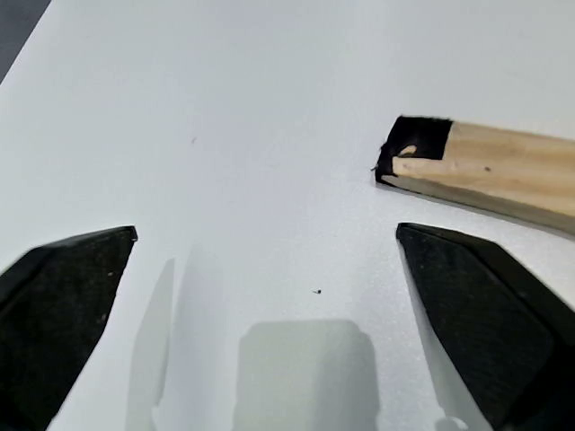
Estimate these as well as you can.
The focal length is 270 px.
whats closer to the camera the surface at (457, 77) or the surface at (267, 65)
The surface at (457, 77)
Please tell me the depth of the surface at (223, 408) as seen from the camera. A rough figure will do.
Around 0.10 metres
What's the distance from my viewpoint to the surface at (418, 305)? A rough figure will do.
Around 0.09 metres
